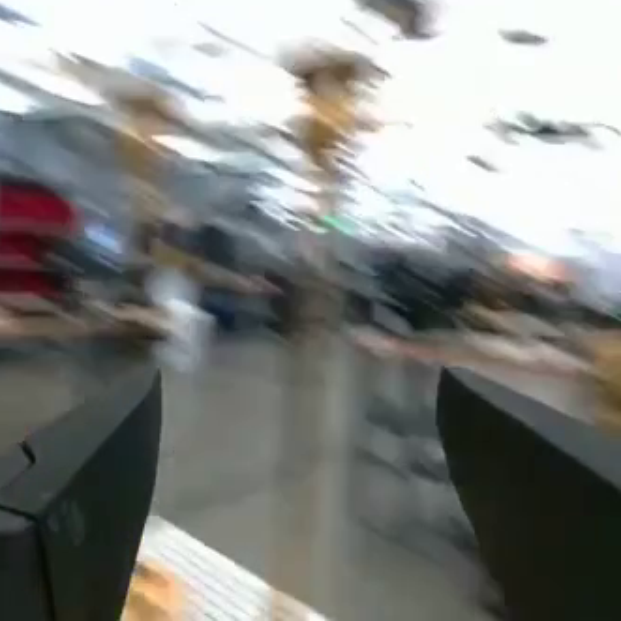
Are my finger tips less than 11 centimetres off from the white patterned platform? no
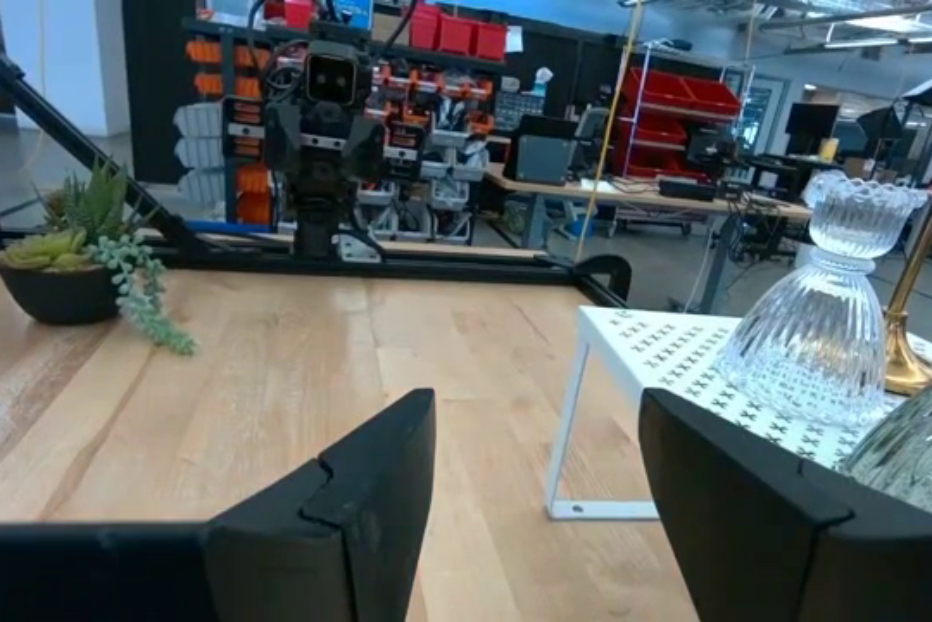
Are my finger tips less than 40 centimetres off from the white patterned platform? yes
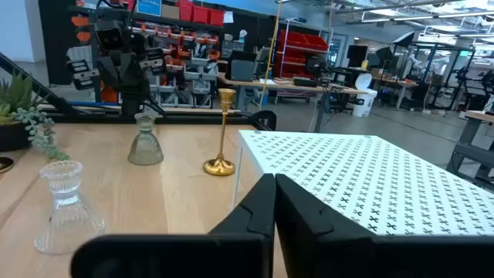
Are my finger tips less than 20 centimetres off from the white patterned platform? yes
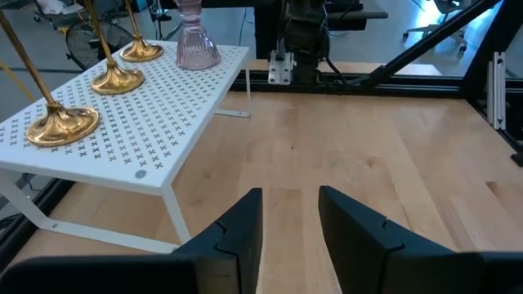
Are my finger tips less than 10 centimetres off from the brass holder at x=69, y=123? no
